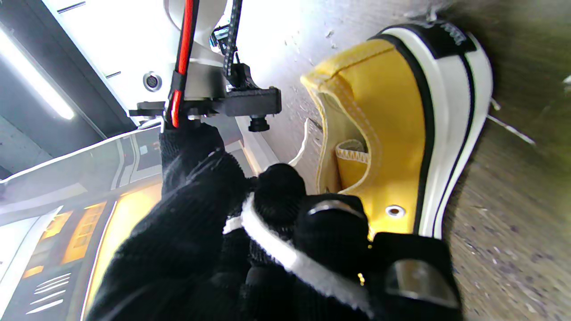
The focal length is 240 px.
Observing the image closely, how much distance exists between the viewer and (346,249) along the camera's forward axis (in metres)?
0.065

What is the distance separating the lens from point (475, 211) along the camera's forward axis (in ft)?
0.432

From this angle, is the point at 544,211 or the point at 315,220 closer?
the point at 315,220

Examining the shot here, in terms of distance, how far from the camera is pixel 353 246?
66mm

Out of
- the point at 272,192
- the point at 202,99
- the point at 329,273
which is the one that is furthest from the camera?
the point at 202,99

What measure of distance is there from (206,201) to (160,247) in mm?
19

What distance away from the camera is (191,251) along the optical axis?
0.066 metres

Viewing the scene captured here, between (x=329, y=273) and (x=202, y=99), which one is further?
(x=202, y=99)

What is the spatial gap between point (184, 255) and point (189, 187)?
2.3 cm

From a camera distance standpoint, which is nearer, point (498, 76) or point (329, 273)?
point (329, 273)

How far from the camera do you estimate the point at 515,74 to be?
8.9 cm

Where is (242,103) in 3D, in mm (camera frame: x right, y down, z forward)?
(-25, -50, 174)

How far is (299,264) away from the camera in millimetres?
68

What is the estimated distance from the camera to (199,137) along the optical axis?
180 millimetres

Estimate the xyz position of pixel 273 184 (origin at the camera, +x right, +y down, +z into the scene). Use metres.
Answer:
(-0.001, 0.004, 0.096)

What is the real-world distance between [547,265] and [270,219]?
124mm

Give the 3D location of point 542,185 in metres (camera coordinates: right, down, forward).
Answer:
(0.107, 0.005, 0.096)

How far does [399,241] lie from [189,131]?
0.511 feet

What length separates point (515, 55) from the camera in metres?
0.087

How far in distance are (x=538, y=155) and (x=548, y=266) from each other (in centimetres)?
5.1

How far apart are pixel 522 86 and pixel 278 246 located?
10.7cm

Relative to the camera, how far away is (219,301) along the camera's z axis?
6.0 cm

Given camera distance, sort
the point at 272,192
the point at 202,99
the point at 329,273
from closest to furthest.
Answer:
1. the point at 329,273
2. the point at 272,192
3. the point at 202,99
